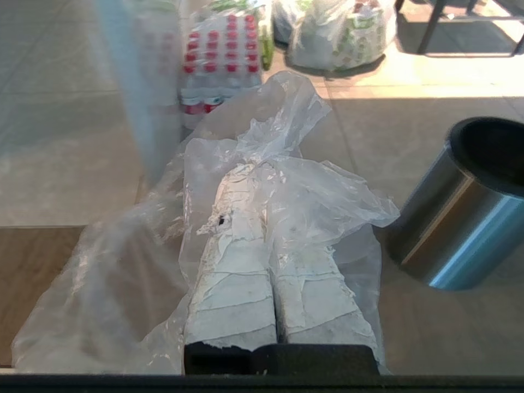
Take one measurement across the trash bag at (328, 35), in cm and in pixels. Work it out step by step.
Actual span ≈ 38.3 cm
Edge pixels: (291, 35), (394, 35)
Span in pixels = 394 − 291 = 103 px
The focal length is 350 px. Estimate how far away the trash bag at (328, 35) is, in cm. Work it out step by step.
Depth = focal length × actual span ÷ span in pixels = 350 × 38.3 ÷ 103 = 130.1 cm
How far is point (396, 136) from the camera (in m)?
1.101
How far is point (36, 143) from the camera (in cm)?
110.5
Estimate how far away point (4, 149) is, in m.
1.092
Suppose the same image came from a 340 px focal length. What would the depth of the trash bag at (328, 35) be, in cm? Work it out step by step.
Depth = focal length × actual span ÷ span in pixels = 340 × 38.3 ÷ 103 = 126.4 cm
